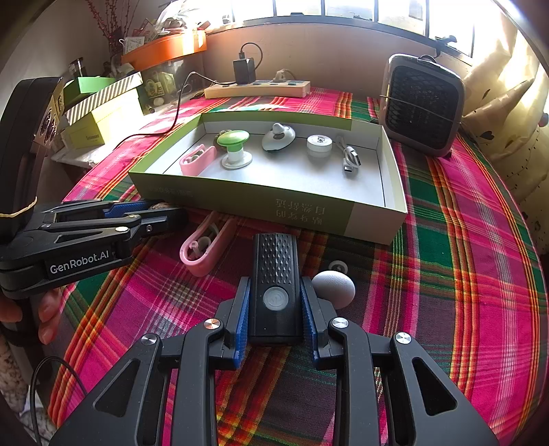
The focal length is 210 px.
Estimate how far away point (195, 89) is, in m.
0.537
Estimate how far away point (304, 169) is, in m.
0.203
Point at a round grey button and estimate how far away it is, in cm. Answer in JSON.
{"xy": [276, 299], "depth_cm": 10.2}
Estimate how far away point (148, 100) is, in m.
0.484
